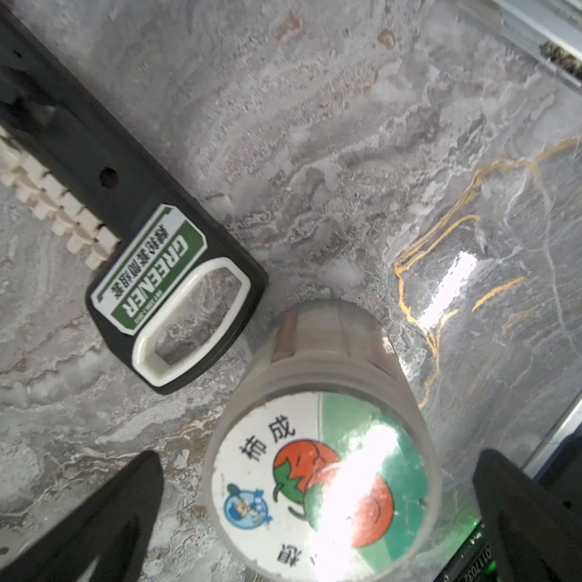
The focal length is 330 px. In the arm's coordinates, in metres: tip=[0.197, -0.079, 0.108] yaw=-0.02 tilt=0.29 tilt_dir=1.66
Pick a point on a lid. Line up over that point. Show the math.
Lid: at (315, 484)
Where the gripper would land: (326, 436)
Error right in the image ≈ -0.004 m
Error up in the image ≈ -0.018 m
Image right, in the arm's axes = (cos(yaw), sin(yaw)) = (cos(-0.02), sin(-0.02)) = (1.000, -0.020)
Image up, in the arm's axes = (-sin(yaw), cos(yaw)) = (0.020, 1.000)
Move = error right × image right + error up × image up = -0.004 × (1.000, -0.020) + (-0.018) × (0.020, 1.000) = (-0.004, -0.018) m
Goal = tip + move = (0.197, -0.079) + (-0.004, -0.018) = (0.193, -0.097) m
Length of the move = √((-0.004)² + (-0.018)²) = 0.018 m
Lined up to begin with (within 0.02 m)? 0.018 < 0.02, so yes
